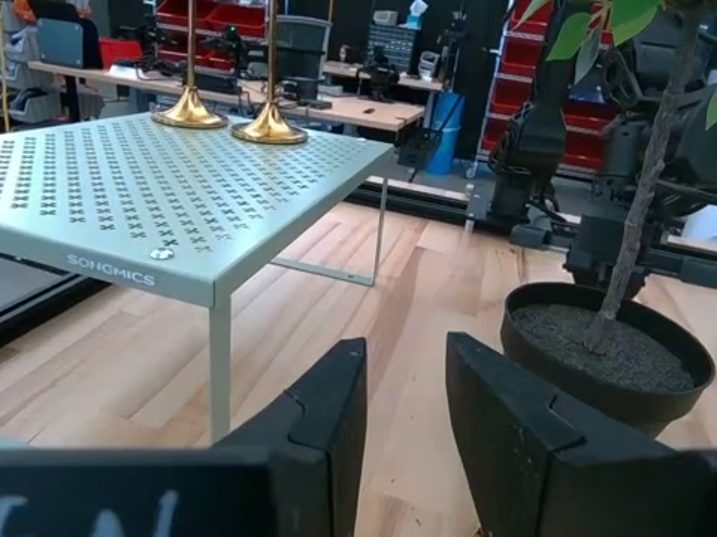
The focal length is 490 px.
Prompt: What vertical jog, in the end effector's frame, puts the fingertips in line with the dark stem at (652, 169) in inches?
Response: Up: 0.7 inches

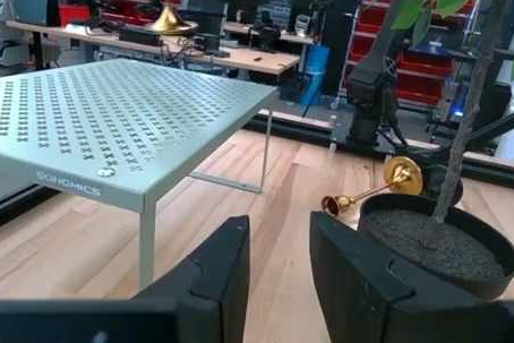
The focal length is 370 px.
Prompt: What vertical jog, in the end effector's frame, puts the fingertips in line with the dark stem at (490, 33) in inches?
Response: Up: 2.2 inches

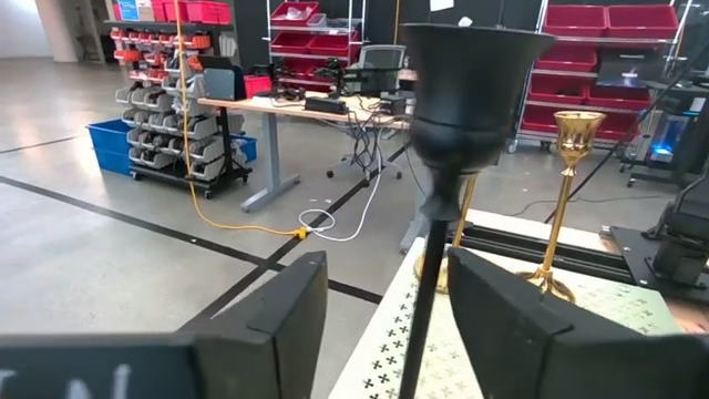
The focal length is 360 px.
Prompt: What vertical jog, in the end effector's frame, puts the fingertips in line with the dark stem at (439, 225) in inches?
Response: Up: 0.7 inches

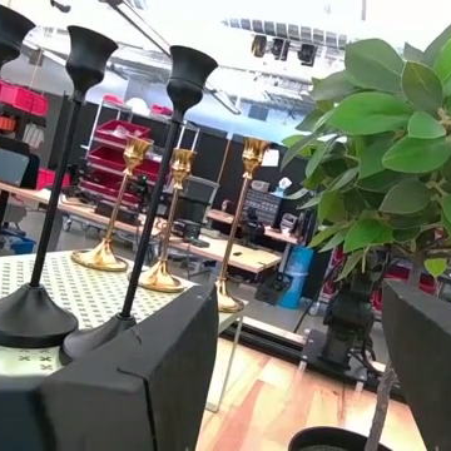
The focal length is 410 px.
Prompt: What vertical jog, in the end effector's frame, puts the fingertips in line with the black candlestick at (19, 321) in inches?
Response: Down: 3.4 inches

